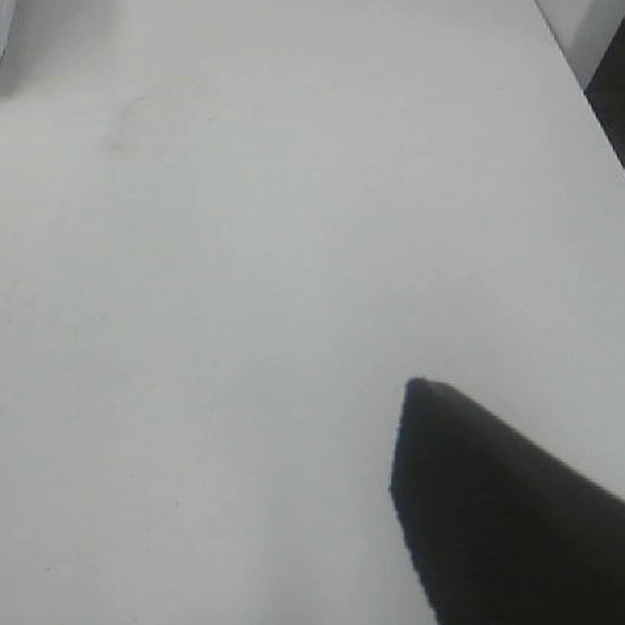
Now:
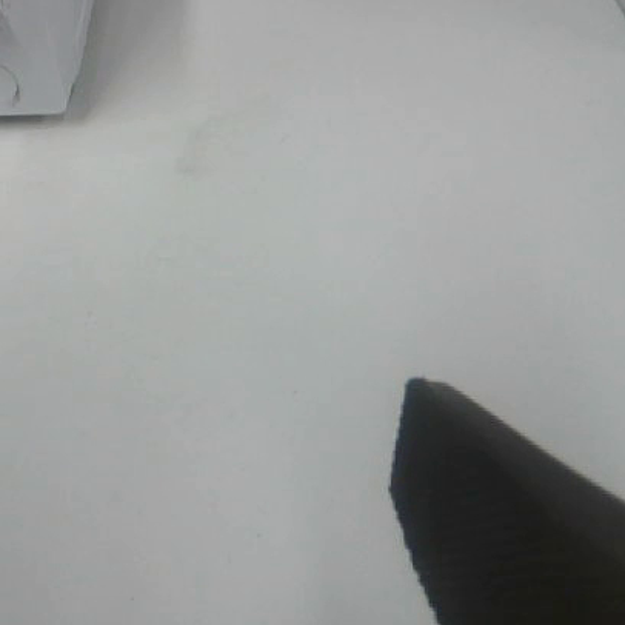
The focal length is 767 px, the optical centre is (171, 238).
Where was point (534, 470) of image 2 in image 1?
on the gripper
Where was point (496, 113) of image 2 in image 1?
[416, 96]
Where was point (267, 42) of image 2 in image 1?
[197, 22]
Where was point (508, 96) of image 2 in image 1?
[428, 80]
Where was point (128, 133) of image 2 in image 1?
[56, 108]
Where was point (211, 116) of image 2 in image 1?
[141, 93]
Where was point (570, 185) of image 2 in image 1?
[484, 165]
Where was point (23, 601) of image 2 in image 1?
out of view
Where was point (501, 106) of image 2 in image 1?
[421, 90]
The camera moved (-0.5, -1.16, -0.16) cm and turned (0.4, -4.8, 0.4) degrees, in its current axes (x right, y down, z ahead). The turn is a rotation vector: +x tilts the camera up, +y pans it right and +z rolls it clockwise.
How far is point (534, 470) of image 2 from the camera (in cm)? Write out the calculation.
Same point in image 1: it moves with the camera, so can't triangulate
Depth by eye ≈ 9.0 cm
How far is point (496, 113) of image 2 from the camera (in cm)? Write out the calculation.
Same point in image 1: (416, 96)
Lens distortion: small
Corrected for the turn = (416, 96) rotated by (-0.4, 4.8, -0.4) degrees = (488, 95)
Disparity in y = 95 - 113 = -18 px
Pixels from centre = 95 - 238 = -143 px
Depth = (focal length · move down - pixels from centre · move ahead) / disparity = (767 · (-1.16) - (-143) · (-0.16)) / (-18) = (-889.72 - 22.88) / (-18) = -912.6 / (-18) = 50.7 cm
